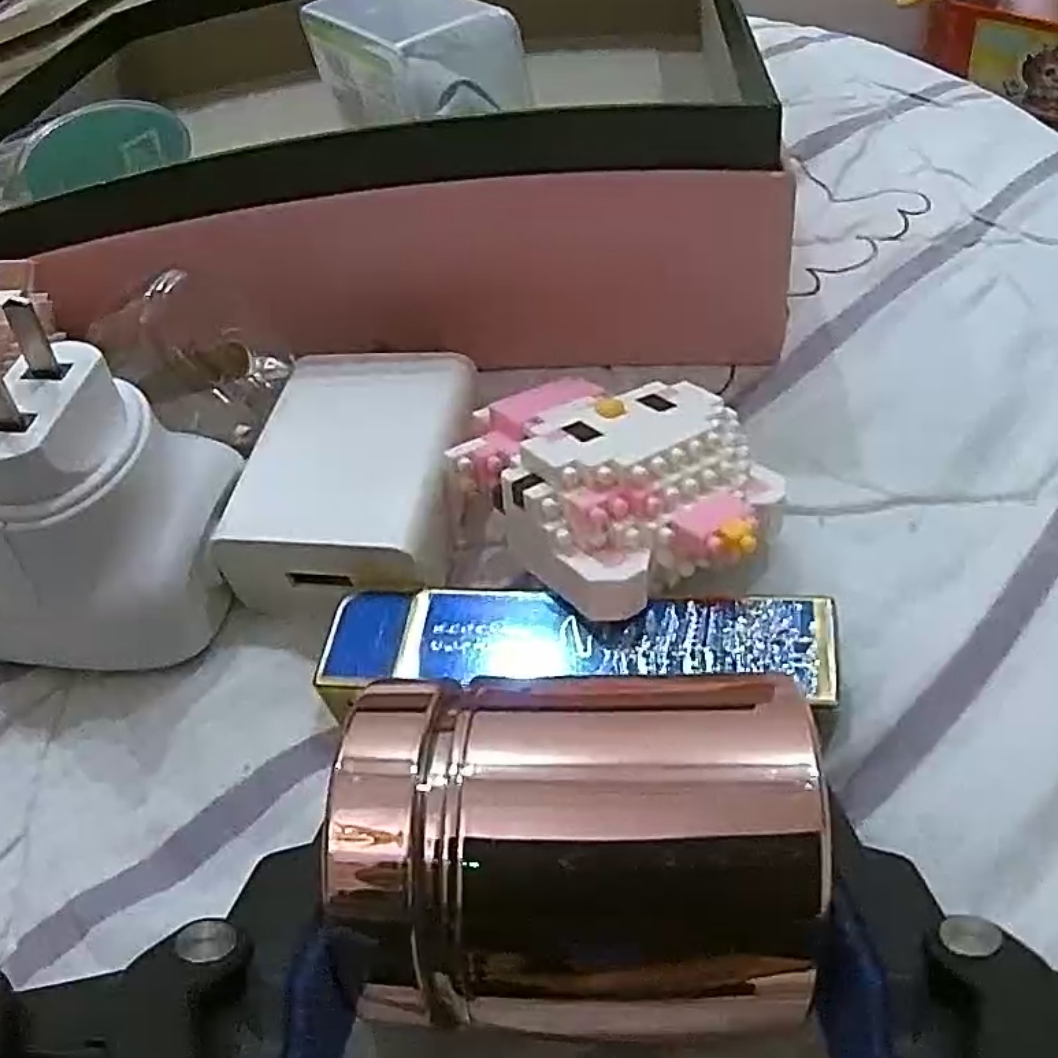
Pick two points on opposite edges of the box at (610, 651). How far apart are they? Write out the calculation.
Actual size ~ 7.8 cm
Edges: (322, 654), (836, 650)
Apparent size = sqrt((836 - 322)**2 + (654 - 650)**2) = 514 px
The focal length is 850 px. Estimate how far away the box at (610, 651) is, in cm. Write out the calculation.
Distance = focal length * actual size / apparent size = 850 * 7.8 / 514 = 12.9 cm
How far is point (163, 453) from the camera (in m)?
0.131
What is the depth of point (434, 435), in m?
0.146
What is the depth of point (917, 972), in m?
0.072
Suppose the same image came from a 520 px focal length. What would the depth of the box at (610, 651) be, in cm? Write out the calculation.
Distance = focal length * actual size / apparent size = 520 * 7.8 / 514 = 7.9 cm
